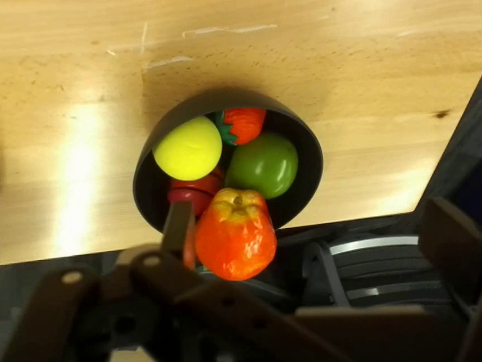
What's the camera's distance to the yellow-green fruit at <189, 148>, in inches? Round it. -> 13
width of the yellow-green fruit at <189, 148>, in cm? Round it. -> 6
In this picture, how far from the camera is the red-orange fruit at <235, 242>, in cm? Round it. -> 35
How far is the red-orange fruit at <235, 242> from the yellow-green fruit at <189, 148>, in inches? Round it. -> 3
